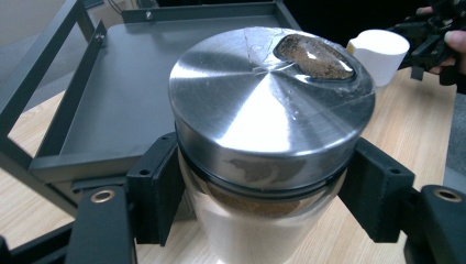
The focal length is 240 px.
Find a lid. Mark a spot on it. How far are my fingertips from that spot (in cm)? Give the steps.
Where the fingertips would meet: pixel (254, 145), depth ≈ 11.2 cm
Lid: pixel (270, 90), depth ≈ 6.2 cm
Forward = object depth - fingertip depth = 6.2 - 11.2 = -5.0 cm
Right of the fingertips ≈ 0.0 cm
Down from the fingertips ≈ -1.7 cm
Total distance = √(forward² + right² + down²) = √((-5.0)² + 0.0² + (-1.7)²) = 5.3 cm
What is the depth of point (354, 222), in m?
0.260
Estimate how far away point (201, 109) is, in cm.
5.9
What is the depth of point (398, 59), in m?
0.266
